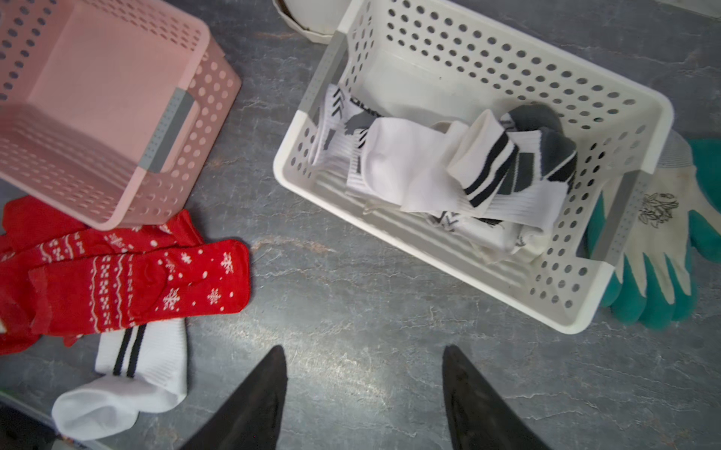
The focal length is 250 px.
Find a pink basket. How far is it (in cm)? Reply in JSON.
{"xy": [118, 78], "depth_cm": 32.7}
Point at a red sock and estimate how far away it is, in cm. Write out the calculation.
Location: (98, 294)
Edge pixels: (135, 254), (144, 322)
Apparent span = sqrt((144 - 135)^2 + (322 - 254)^2) = 69 px
Real span ≈ 7.5 cm
Distance from the camera = focal length * real span / apparent span = 250 * 7.5 / 69 = 27.2 cm
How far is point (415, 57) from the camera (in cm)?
29.8
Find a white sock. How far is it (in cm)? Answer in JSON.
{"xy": [141, 361], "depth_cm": 29.3}
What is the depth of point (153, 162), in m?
0.235
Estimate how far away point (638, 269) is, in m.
0.259
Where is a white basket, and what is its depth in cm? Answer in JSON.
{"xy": [439, 63], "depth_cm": 29.0}
